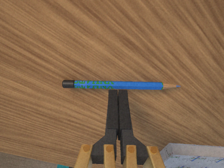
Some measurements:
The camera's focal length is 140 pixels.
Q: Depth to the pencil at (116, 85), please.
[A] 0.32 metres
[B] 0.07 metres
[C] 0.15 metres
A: C
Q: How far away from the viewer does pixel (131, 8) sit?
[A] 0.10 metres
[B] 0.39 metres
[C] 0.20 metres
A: A
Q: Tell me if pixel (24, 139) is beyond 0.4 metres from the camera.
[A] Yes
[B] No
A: B
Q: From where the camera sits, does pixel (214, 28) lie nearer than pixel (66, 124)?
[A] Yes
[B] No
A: A
